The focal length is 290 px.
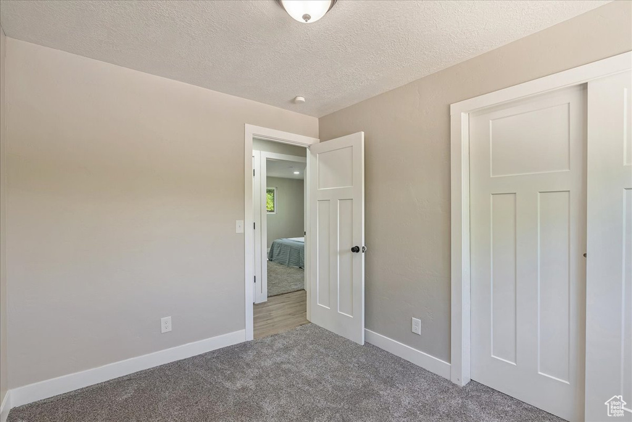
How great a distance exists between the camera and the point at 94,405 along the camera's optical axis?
6.10 feet

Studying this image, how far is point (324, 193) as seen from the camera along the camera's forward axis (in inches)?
122

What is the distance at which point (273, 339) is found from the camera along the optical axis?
283 cm

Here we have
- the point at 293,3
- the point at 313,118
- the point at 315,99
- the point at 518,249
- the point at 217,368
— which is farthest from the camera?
the point at 313,118

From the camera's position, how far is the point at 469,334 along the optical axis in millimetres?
2143

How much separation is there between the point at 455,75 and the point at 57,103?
110 inches

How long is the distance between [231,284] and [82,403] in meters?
1.23

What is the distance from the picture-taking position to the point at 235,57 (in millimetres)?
2041

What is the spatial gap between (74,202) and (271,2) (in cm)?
184

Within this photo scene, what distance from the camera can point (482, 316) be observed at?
209cm

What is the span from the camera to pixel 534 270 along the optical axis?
1838 millimetres

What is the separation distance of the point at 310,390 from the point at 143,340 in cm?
136

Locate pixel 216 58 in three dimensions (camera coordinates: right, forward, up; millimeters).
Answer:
(-697, 2045, 1069)

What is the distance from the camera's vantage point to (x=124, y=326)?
2.21 meters

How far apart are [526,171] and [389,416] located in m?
1.74

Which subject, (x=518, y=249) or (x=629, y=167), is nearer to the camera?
(x=629, y=167)

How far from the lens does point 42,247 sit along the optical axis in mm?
1919

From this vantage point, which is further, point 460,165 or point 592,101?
point 460,165

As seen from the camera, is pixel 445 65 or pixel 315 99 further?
pixel 315 99

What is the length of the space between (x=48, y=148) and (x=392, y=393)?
283cm

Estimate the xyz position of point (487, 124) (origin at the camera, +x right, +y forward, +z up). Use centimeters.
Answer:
(119, 204, 60)

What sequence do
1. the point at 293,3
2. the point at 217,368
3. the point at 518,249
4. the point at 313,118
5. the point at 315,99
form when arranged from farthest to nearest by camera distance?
the point at 313,118 > the point at 315,99 > the point at 217,368 > the point at 518,249 > the point at 293,3

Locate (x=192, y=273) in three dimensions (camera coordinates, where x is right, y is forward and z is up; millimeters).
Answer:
(-1064, 2514, -534)
